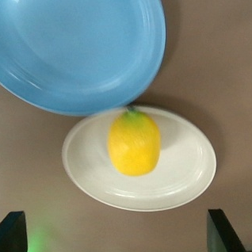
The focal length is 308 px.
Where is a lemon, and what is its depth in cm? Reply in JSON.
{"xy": [134, 143], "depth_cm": 32.2}
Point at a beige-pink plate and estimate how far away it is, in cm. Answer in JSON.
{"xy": [188, 169], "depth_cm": 40.3}
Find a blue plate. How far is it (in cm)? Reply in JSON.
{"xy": [61, 15], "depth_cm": 29.6}
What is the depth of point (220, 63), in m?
0.32
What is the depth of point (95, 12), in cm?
29.0
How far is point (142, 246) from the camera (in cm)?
54.8
